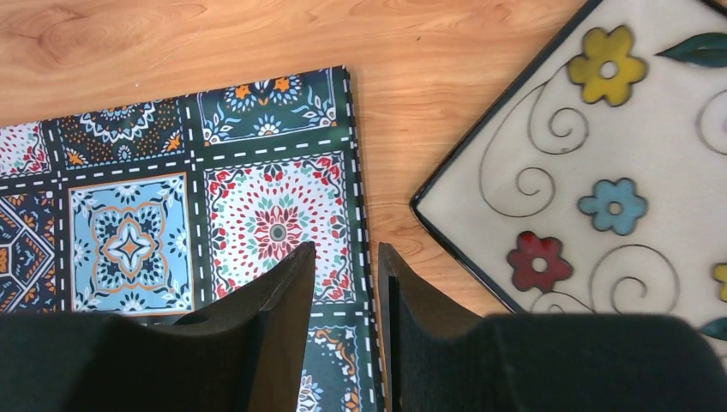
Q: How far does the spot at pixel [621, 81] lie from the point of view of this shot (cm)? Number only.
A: 22.5
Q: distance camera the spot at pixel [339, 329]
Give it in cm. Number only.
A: 24.7
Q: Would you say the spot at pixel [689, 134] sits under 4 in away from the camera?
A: no
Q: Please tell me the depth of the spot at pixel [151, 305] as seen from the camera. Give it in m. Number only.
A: 0.271
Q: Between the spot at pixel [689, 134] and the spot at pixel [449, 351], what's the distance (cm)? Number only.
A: 26.1
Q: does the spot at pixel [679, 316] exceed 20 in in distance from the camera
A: no
